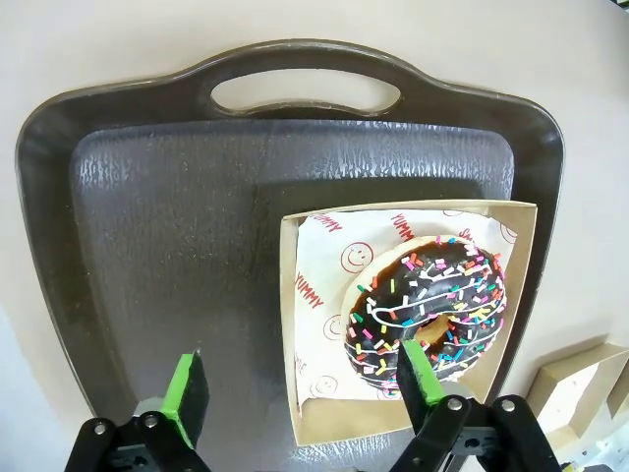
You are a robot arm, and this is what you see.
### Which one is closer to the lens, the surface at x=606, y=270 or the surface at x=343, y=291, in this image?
surface at x=343, y=291

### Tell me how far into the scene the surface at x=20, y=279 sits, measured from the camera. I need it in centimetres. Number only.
17.2

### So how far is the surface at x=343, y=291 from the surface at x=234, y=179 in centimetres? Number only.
8.1

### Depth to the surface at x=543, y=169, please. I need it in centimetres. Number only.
17.3

